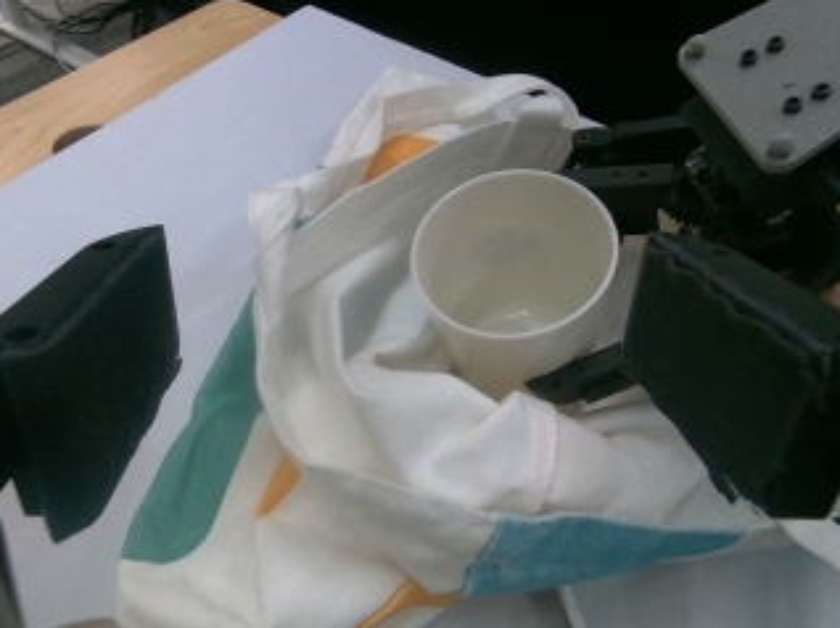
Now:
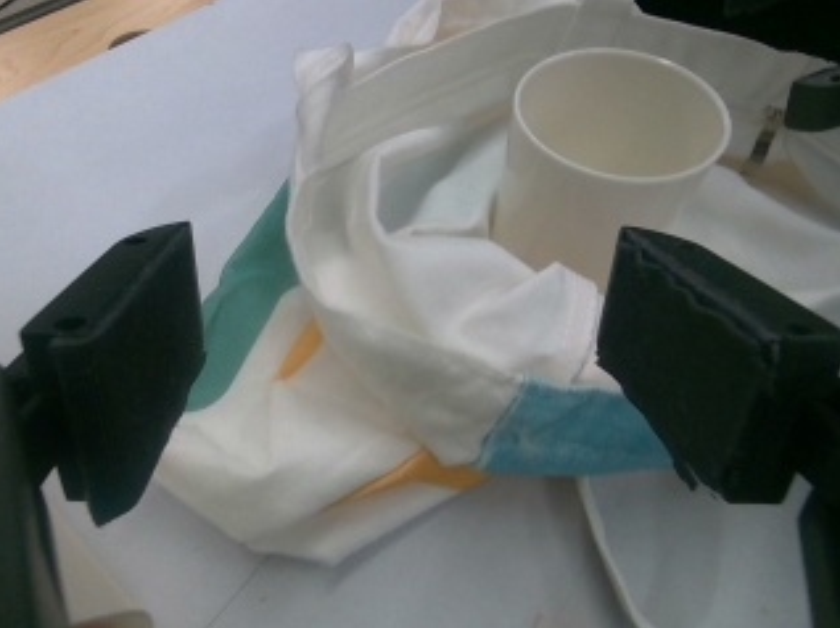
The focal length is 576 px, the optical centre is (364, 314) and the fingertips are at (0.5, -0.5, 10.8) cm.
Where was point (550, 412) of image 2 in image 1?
[526, 543]
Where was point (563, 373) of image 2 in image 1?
[534, 502]
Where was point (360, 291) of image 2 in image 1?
[334, 437]
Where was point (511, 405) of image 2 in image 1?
[489, 542]
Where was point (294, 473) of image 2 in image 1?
[292, 627]
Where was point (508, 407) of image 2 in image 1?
[487, 544]
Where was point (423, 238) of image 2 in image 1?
[388, 378]
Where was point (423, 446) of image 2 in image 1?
[409, 577]
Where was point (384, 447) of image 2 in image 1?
[372, 580]
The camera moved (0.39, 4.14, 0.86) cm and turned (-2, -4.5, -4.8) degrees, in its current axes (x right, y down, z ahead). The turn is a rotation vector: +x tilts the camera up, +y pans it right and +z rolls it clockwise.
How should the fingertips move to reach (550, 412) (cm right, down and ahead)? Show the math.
Match in image 1: (526, 543)
Lens distortion: small
With the camera's turn undone = (526, 543) rotated by (2, 4.5, 4.8) degrees = (554, 540)
Disparity in y = 540 − 412 = 128 px
Pixels from centre = 540 − 314 = 226 px
Depth = (focal length × move down − pixels from centre × move ahead) / disparity = (576 × 4.14 − 226 × 0.86) / 128 = (2384.64 − 194.36) / 128 = 2190.28 / 128 = 17.1 cm
Right of the camera = (x − centre x) × depth / focal length = (550 − 364) × 17.1 / 576 = 5.5 cm
Down from the camera = (y − centre y) × depth / focal length = (412 − 314) × 17.1 / 576 = 2.9 cm
Offset = (right, down, depth) − fingertips = (5.5, 2.9, 17.1) − (0.5, -0.5, 10.8) = (5.0, 3.4, 6.3) cm
Would closing now pinch that exact spot? no
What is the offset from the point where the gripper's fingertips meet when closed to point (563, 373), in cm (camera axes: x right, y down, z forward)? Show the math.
Match in image 1: (534, 502)
Lens distortion: small
With the camera's turn undone = (534, 502) rotated by (2, 4.5, 4.8) degrees = (566, 500)
Disparity in y = 500 − 373 = 127 px
Pixels from centre = 500 − 314 = 186 px
Depth = (focal length × move down − pixels from centre × move ahead) / disparity = (576 × 4.14 − 186 × 0.86) / 127 = (2384.64 − 159.96) / 127 = 2224.68 / 127 = 17.5 cm
Right of the camera = (x − centre x) × depth / focal length = (563 − 364) × 17.5 / 576 = 6.0 cm
Down from the camera = (y − centre y) × depth / focal length = (373 − 314) × 17.5 / 576 = 1.8 cm
Offset = (right, down, depth) − fingertips = (6.0, 1.8, 17.5) − (0.5, -0.5, 10.8) = (5.5, 2.3, 6.7) cm
Would closing now pinch that exact spot? no
